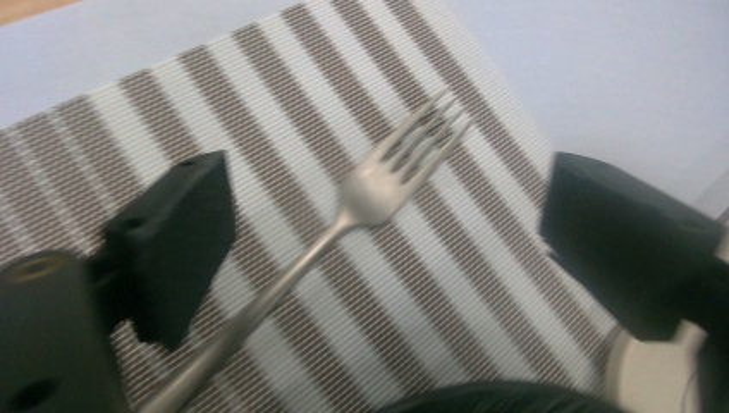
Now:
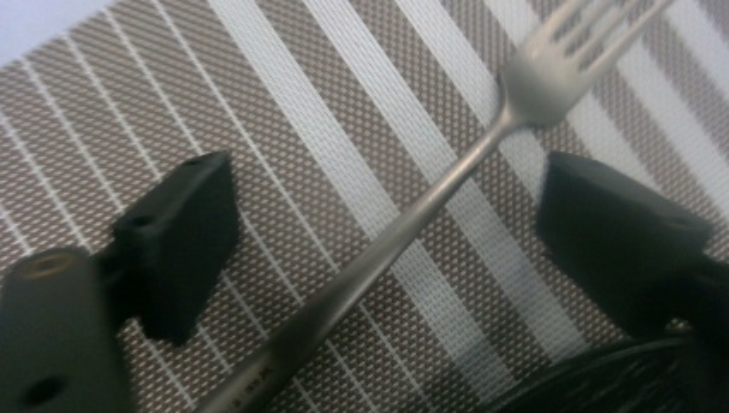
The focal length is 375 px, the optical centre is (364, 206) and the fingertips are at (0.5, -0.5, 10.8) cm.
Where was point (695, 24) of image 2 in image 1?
[483, 151]
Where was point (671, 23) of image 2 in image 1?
[467, 149]
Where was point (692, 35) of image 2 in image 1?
[481, 159]
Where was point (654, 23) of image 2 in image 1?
[454, 149]
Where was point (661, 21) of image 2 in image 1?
[459, 148]
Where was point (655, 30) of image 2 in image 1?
[456, 154]
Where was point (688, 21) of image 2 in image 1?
[478, 149]
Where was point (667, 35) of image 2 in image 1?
[465, 158]
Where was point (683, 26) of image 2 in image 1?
[475, 152]
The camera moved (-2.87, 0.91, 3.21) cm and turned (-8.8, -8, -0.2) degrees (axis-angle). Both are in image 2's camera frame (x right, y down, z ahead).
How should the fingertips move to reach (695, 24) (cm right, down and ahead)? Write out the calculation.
Match in image 1: (483, 151)
Lens distortion: small
Without the rotation = (483, 151) rotated by (8.8, 8, 0.2) degrees = (550, 86)
Shift in x = 550 − 695 = -145 px
Pixels from centre = 550 − 364 = 186 px
Depth = (focal length × move right − pixels from centre × move ahead) ÷ shift = (375 × (-2.87) − 186 × 3.21) ÷ (-145) = (-1076.25 − 597.06) ÷ (-145) = -1673.31 ÷ (-145) = 11.5 cm
Right of the camera = (x − centre x) × depth ÷ focal length = (695 − 364) × 11.5 ÷ 375 = 10.2 cm
Down from the camera = (y − centre y) × depth ÷ focal length = (24 − 206) × 11.5 ÷ 375 = -5.6 cm
Offset = (right, down, depth) − fingertips = (10.2, -5.6, 11.5) − (0.5, -0.5, 10.8) = (9.7, -5.1, 0.7) cm
If I closed now, would that point be between the fingertips? no
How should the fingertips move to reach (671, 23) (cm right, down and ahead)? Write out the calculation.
Match in image 1: (467, 149)
Lens distortion: small
Without the rotation = (467, 149) rotated by (8.8, 8, 0.2) degrees = (532, 84)
Shift in x = 532 − 671 = -139 px
Pixels from centre = 532 − 364 = 168 px
Depth = (focal length × move right − pixels from centre × move ahead) ÷ shift = (375 × (-2.87) − 168 × 3.21) ÷ (-139) = (-1076.25 − 539.28) ÷ (-139) = -1615.53 ÷ (-139) = 11.6 cm
Right of the camera ≈ 9.6 cm
Down from the camera ≈ -5.8 cm
Offset = (right, down, depth) − fingertips = (9.6, -5.8, 11.6) − (0.5, -0.5, 10.8) = (9.1, -5.3, 0.8) cm
If I closed now, would that point be between the fingertips? no
